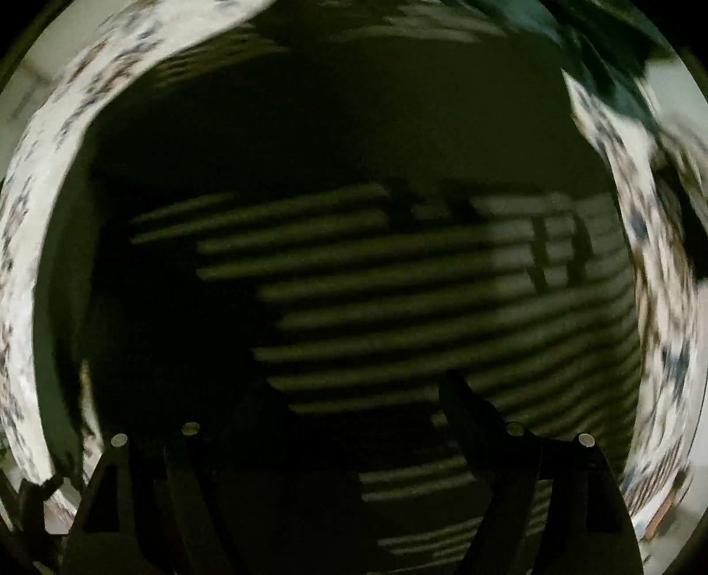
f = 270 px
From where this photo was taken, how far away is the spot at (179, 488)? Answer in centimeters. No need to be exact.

5 cm from the camera.

